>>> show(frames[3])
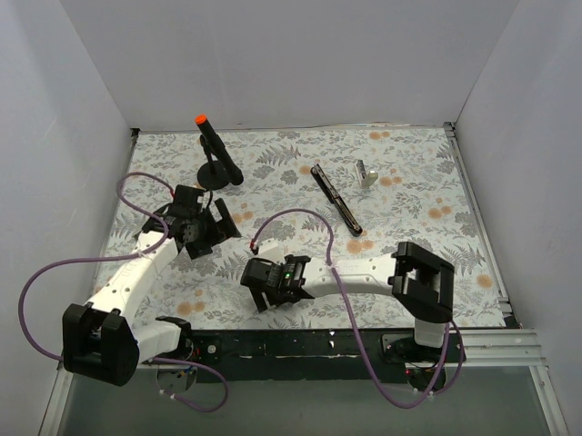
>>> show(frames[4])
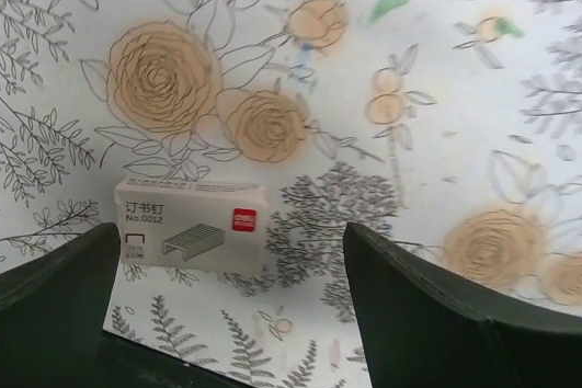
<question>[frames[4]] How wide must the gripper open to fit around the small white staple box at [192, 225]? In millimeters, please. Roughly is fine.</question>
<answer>32 millimetres</answer>
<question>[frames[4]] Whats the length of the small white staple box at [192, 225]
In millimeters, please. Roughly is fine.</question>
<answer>53 millimetres</answer>
